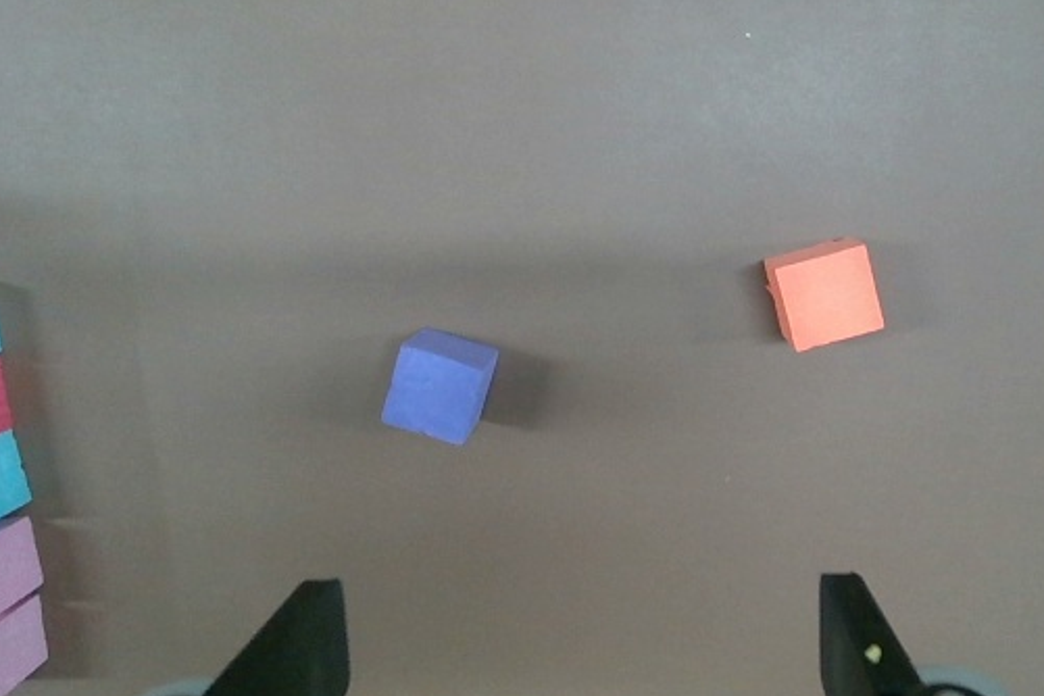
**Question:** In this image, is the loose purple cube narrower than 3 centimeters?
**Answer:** No.

